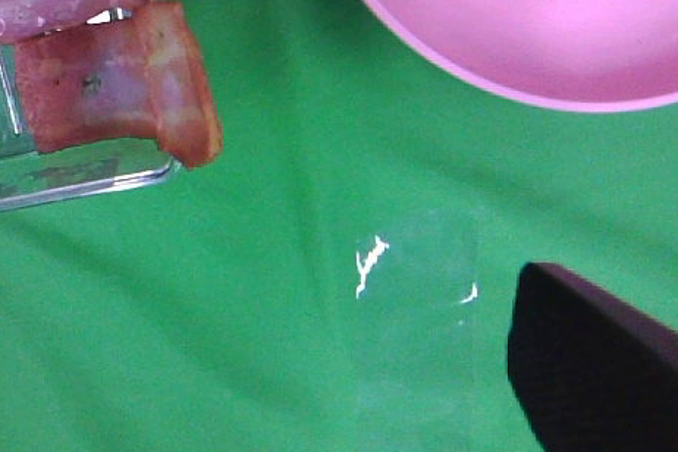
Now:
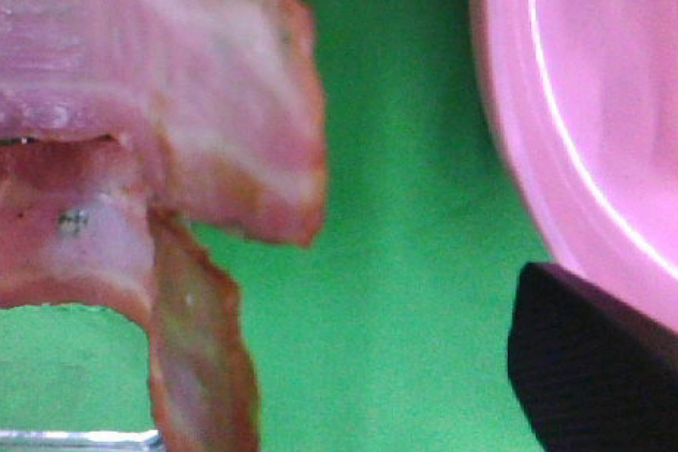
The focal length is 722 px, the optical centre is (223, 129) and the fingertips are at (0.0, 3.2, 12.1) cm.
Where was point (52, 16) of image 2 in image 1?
out of view
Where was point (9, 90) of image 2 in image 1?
[35, 0]
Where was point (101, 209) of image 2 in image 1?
[108, 71]
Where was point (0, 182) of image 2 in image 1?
[40, 62]
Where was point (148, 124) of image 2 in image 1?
out of view
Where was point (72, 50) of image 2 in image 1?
out of view
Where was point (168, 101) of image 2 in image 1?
out of view
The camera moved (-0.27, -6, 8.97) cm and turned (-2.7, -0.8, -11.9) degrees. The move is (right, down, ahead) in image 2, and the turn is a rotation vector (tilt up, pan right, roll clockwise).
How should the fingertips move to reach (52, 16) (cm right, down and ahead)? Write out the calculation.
In image 1: out of view, so can't triangulate
Depth by eye ≈ 14.8 cm
Right of the camera = (x − centre x) × depth / focal length = (52 − 223) × 14.8 / 722 = -3.5 cm
Down from the camera = (y − centre y) × depth / focal length = (16 − 129) × 14.8 / 722 = -2.3 cm
Offset = (right, down, depth) − fingertips = (-3.5, -2.3, 14.8) − (0.0, 3.2, 12.1) = (-3.5, -5.5, 2.7) cm
If I closed now, would that point be between the fingertips? no
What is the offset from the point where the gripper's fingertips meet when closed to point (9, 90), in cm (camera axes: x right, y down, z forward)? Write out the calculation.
In image 1: (35, 0)
Lens distortion: small
Without the rotation = (35, 0) rotated by (2.7, 0.8, 11.9) degrees = (78, -70)
Parallax in y = -70 − 90 = -160 px
Pixels from centre = -70 − 129 = -199 px
Depth = (focal length × move down − pixels from centre × move ahead) / parallax = (722 × (-6) − (-199) × 8.97) / (-160) = (-4332 − (-1785.03)) / (-160) = -2546.97 / (-160) = 15.9 cm
Right of the camera = (x − centre x) × depth / focal length = (9 − 223) × 15.9 / 722 = -4.7 cm
Down from the camera = (y − centre y) × depth / focal length = (90 − 129) × 15.9 / 722 = -0.9 cm
Offset = (right, down, depth) − fingertips = (-4.7, -0.9, 15.9) − (0.0, 3.2, 12.1) = (-4.7, -4.1, 3.8) cm
If I closed now, would that point be between the fingertips? no
